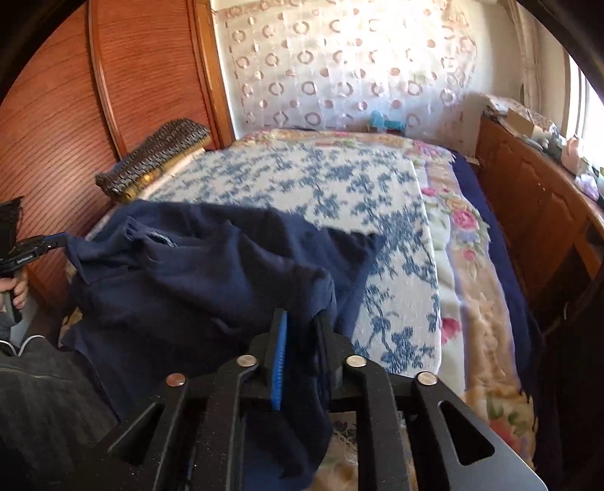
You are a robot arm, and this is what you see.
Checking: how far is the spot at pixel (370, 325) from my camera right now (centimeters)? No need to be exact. approx. 19 cm
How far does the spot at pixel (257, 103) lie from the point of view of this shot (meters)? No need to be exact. approx. 1.92 m
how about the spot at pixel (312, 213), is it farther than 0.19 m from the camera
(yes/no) yes
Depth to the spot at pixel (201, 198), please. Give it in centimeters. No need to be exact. approx. 39 cm
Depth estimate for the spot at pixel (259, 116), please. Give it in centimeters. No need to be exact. approx. 202 cm
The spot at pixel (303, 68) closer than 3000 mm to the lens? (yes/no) yes
